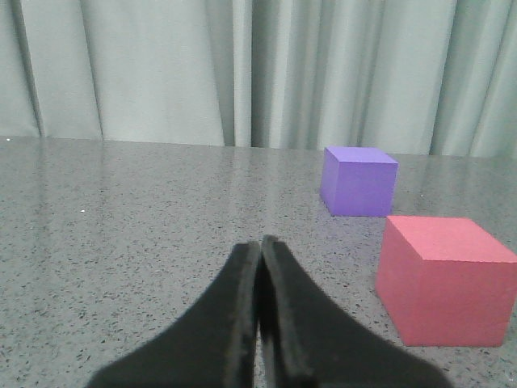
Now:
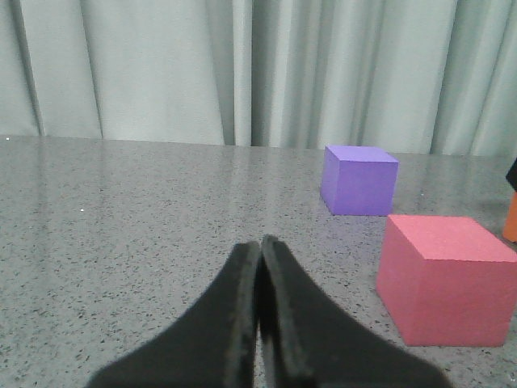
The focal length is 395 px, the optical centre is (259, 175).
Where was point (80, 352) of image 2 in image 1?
[81, 352]
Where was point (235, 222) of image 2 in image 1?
[235, 223]
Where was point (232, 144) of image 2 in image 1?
[232, 145]
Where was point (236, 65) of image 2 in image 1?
[236, 66]
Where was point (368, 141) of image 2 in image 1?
[368, 142]
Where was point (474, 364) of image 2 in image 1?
[473, 364]
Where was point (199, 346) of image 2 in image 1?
on the gripper
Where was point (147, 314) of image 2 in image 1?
[147, 315]
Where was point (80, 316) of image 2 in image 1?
[81, 316]
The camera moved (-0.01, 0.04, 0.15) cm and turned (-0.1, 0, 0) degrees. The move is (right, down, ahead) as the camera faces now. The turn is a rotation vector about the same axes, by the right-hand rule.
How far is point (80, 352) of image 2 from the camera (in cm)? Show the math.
In image 1: (81, 352)
Lens distortion: small
Corrected for the turn = (81, 352) rotated by (0.1, 0, 0) degrees = (81, 351)
Shift in x = 81 − 80 = 1 px, too small to triangulate
Depth ≈ 21.7 cm
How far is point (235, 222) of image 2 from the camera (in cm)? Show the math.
In image 1: (235, 223)
Lens distortion: small
Corrected for the turn = (235, 223) rotated by (0.1, 0, 0) degrees = (235, 222)
Shift in x = 235 − 235 = 0 px, too small to triangulate
Depth ≈ 38.1 cm
